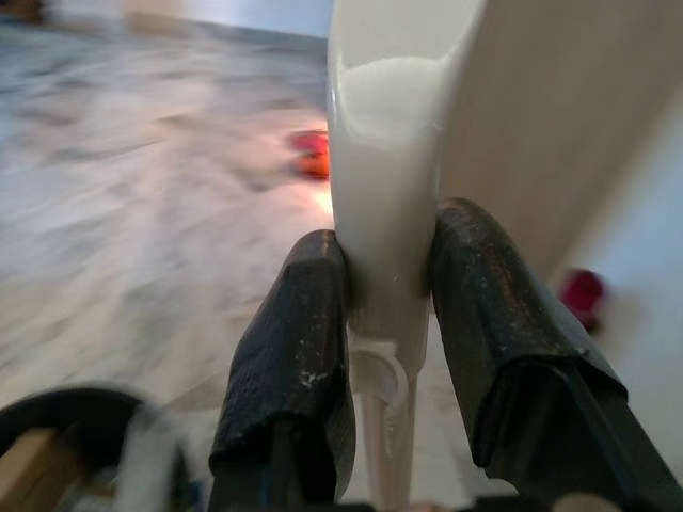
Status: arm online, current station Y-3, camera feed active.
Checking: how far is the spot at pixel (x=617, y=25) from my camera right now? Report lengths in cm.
Around 78.5 cm

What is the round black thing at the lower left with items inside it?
It looks like an open black container, such as a bin or bucket.

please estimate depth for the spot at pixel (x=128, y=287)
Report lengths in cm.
Around 102.6 cm

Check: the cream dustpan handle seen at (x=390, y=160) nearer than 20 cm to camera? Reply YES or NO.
YES

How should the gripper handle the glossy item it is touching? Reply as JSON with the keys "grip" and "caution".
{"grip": "Hold it firmly between both fingers, with even pressure on each side.", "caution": "The surface looks smooth and shiny, so move slowly in case it slips."}

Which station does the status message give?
The status message gives station Y-3.

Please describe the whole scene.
Two dark gripper fingers hold a shiny, pale object with a long narrow lower part. Behind it is a blurry, light-coloured floor with a small red and orange object on it. A dark container with things in it is at the lower left, and a dark pink object is off to the right.

